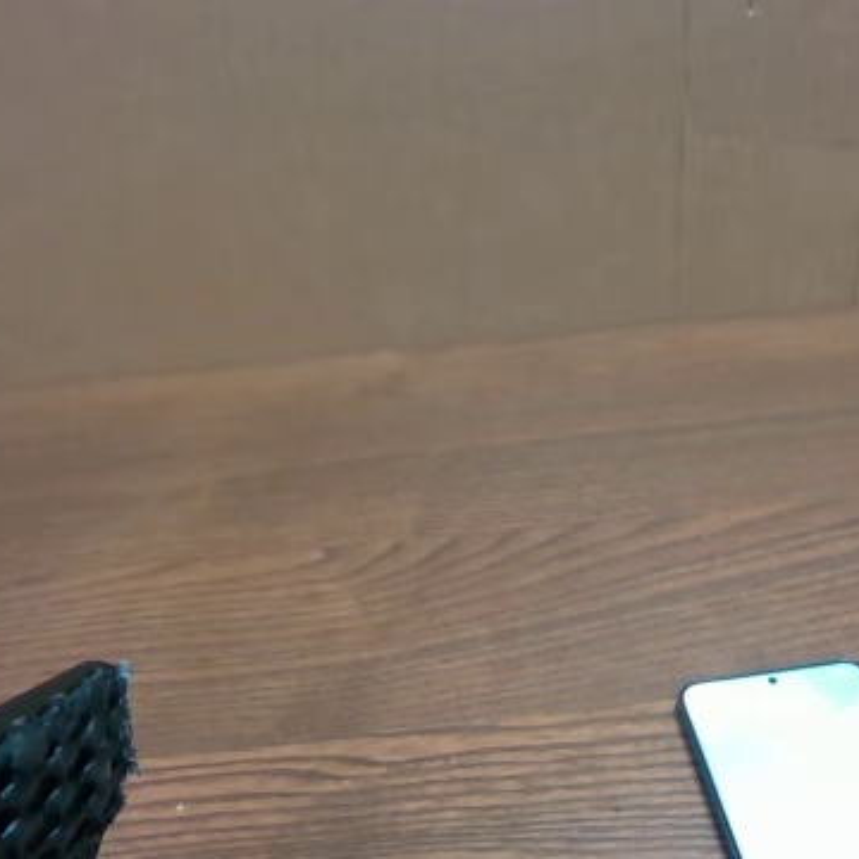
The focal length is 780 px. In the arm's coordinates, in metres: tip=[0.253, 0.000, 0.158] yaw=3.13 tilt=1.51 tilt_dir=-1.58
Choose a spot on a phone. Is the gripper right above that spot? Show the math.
Phone: pixel (805, 755)
Going straight down, the gripper lands: below the image
Gap right in the image ≈ 0.095 m
Gap up in the image ≈ 0.113 m
Image right, in the arm's axes = (cos(yaw), sin(yaw)) = (cos(3.13), sin(3.13)) = (-1.000, 0.012)
Image up, in the arm's axes = (-sin(yaw), cos(yaw)) = (-0.012, -1.000)
Move = gap right × image right + gap up × image up = 0.095 × (-1.000, 0.012) + 0.113 × (-0.012, -1.000) = (-0.096, -0.112) m
Target = tip + move = (0.253, 0.000) + (-0.096, -0.112) = (0.157, -0.112) m
Distance to move = √((-0.096)² + (-0.112)²) = 0.148 m
Lined up (within 0.02 m)? 0.148 ≥ 0.02, so no
